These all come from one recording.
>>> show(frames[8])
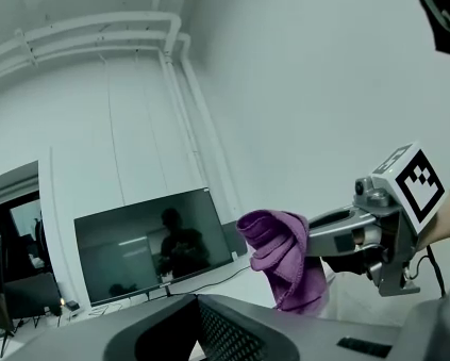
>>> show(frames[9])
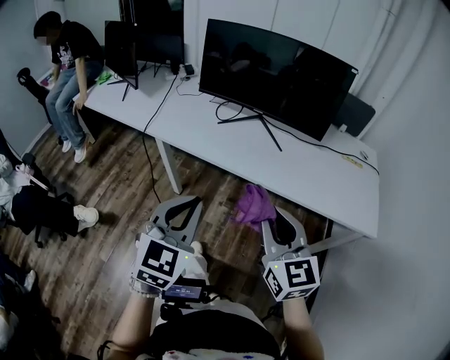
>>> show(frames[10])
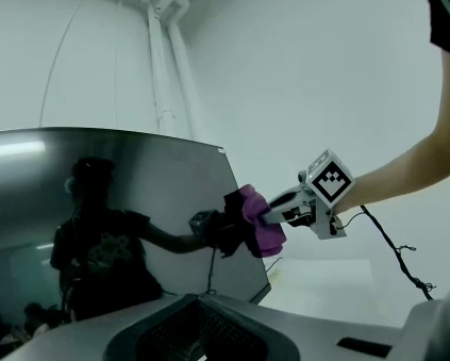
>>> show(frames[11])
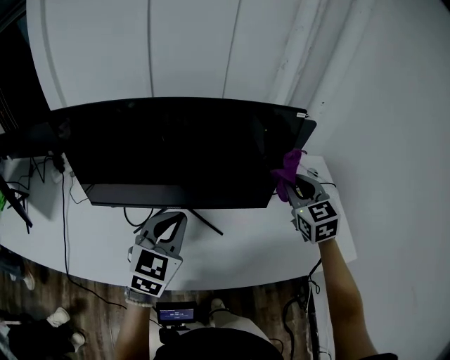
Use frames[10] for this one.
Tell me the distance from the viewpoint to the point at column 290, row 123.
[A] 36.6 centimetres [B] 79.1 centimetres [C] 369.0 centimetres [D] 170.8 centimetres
[B]
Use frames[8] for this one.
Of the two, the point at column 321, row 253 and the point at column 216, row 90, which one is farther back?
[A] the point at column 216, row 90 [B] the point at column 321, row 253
[A]
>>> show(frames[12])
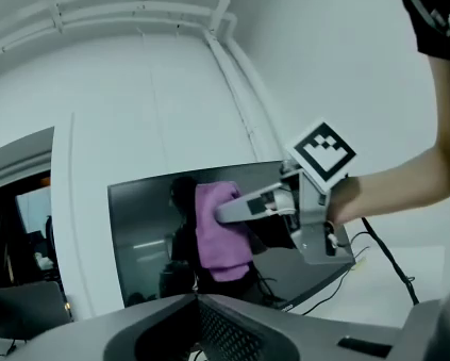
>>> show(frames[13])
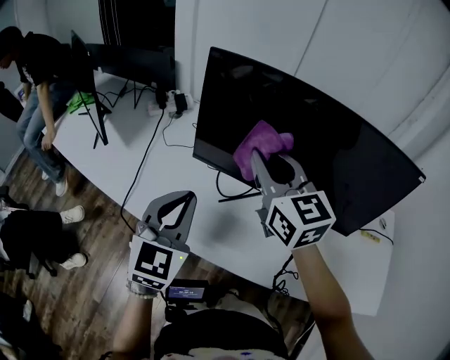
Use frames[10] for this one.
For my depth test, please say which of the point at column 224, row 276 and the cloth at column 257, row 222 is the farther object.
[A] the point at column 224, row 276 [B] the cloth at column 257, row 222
[B]
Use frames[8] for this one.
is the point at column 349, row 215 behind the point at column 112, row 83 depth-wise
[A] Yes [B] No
[B]
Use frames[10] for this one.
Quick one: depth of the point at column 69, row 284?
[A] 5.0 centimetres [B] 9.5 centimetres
[B]
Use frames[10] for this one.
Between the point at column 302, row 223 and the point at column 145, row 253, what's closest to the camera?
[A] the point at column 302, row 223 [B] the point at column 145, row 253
[B]
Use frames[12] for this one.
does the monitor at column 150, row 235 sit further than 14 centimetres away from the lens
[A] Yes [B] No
[A]
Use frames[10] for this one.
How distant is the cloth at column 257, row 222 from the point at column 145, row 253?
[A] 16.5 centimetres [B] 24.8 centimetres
[B]
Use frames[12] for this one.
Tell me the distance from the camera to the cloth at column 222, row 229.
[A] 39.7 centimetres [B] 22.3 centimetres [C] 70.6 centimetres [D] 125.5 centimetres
[B]
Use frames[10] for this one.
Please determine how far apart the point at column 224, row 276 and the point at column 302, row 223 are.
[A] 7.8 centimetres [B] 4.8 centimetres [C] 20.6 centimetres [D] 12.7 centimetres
[C]
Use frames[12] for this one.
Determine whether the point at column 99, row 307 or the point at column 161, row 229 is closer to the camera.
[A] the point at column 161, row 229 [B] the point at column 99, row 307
[A]
